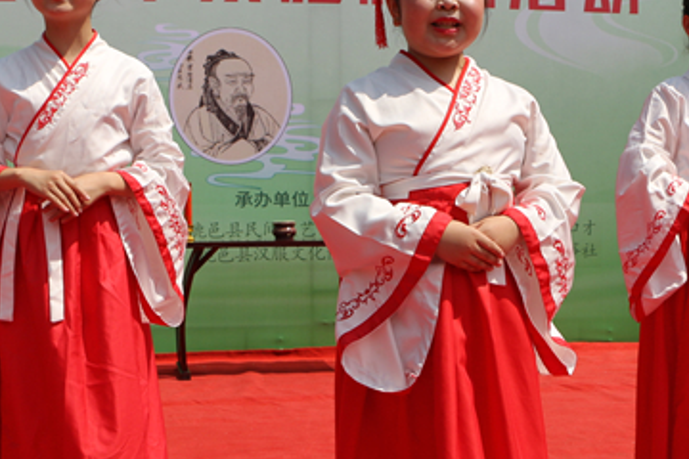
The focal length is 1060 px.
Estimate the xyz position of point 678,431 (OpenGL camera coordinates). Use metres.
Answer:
(0.89, -0.54, -2.80)

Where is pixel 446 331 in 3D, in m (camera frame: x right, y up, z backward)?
(0.19, -0.19, -1.91)

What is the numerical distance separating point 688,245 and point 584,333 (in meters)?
4.52

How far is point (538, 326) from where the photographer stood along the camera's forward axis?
2034mm

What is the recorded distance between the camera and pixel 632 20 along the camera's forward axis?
7.22m

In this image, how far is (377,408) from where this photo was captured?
76.5 inches

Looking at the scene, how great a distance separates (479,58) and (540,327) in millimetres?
5087

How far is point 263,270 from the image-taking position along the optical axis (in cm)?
685

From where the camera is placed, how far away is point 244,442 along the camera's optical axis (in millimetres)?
4467

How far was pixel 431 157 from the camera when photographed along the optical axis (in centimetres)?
197

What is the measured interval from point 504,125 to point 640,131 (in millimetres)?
975

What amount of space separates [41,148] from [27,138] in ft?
0.13

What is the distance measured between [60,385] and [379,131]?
1030mm

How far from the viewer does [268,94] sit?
6.72 meters

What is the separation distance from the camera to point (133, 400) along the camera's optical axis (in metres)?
2.51

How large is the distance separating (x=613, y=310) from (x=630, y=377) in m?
1.30

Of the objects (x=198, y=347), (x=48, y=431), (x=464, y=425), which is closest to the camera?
(x=464, y=425)

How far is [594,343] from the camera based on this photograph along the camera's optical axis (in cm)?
724

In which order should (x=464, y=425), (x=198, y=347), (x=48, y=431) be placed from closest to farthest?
(x=464, y=425), (x=48, y=431), (x=198, y=347)

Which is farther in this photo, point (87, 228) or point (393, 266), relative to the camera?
point (87, 228)

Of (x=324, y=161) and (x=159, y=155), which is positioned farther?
(x=159, y=155)

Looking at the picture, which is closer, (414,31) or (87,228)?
(414,31)

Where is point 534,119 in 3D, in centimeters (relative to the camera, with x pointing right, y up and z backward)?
(38, 22, -211)
